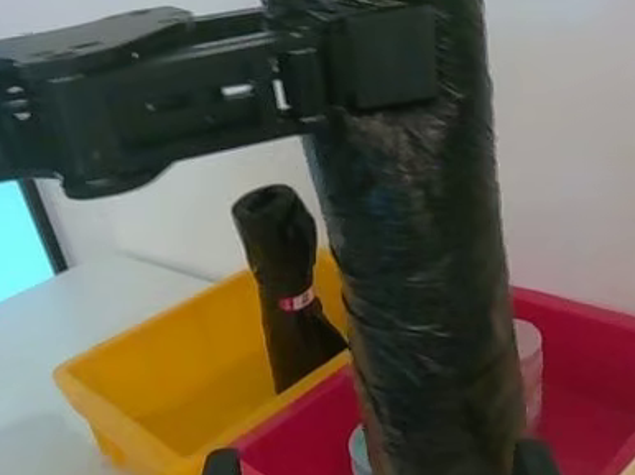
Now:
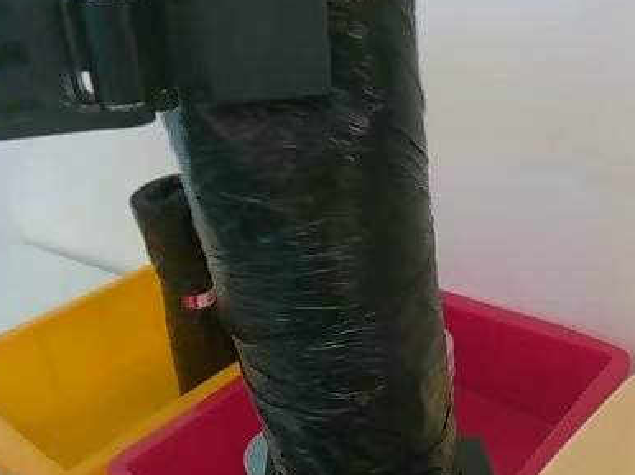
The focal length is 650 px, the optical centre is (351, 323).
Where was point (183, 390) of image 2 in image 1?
[281, 386]
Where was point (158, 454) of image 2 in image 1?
[265, 442]
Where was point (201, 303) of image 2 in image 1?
[296, 304]
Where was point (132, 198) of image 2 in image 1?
[233, 207]
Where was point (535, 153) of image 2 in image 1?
[620, 152]
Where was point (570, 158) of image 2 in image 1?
out of view
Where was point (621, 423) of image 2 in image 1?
out of view
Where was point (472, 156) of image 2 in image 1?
[556, 158]
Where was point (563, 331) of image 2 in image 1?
out of view
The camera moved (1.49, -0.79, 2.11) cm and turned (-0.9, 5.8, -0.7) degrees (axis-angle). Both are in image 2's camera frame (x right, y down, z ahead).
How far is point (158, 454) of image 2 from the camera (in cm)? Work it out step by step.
In image 1: (265, 442)
Lens distortion: small
With the camera's turn undone = (265, 442) rotated by (0.9, -5.8, 0.7) degrees = (196, 432)
Shift in x = 196 - 158 = 38 px
Pixels from centre = 196 - 351 = -155 px
Depth = (focal length * move right - pixels from centre * move ahead) / shift = (650 * 1.49 - (-155) * 2.11) / 38 = (968.5 - (-327.05)) / 38 = 1295.55 / 38 = 34.1 cm
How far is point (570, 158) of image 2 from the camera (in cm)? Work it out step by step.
In image 1: out of view, so can't triangulate
Depth by eye: about 36.5 cm
